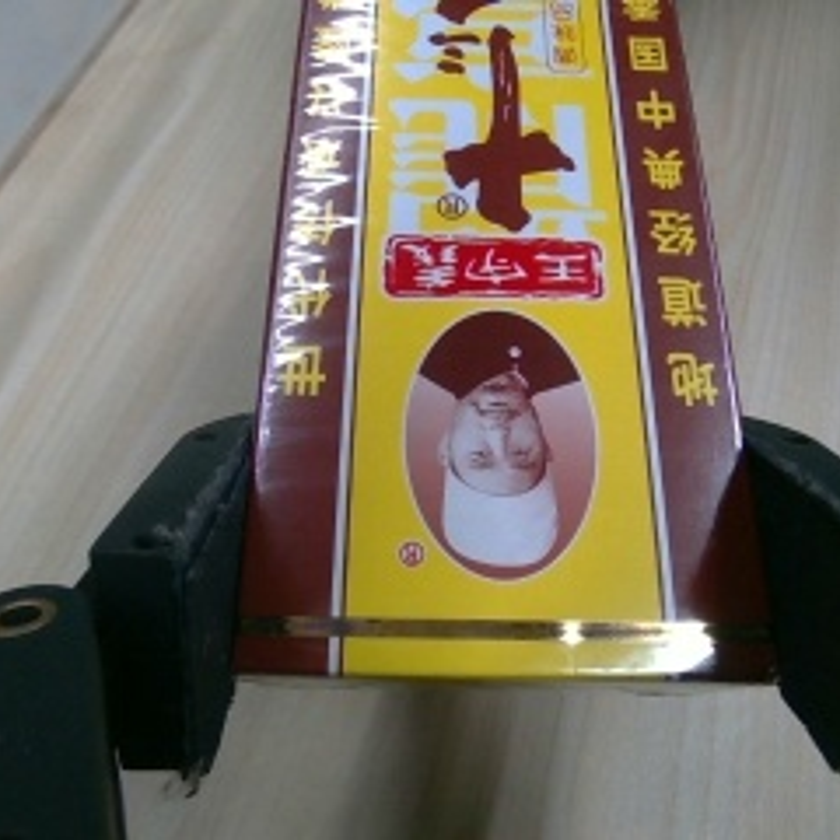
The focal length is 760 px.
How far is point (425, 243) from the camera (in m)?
0.090
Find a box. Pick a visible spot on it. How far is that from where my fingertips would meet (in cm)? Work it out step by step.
Where the fingertips would meet: pixel (488, 470), depth ≈ 11.4 cm
Box: pixel (502, 509), depth ≈ 7.7 cm
Ahead = object depth − fingertip depth = 7.7 − 11.4 = -3.7 cm
Right of the fingertips ≈ -0.2 cm
Down from the fingertips ≈ 0.2 cm
Distance = √(ahead² + right² + down²) = √((-3.7)² + (-0.2)² + 0.2²) = 3.7 cm
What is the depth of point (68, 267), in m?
0.195
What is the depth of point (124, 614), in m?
0.063
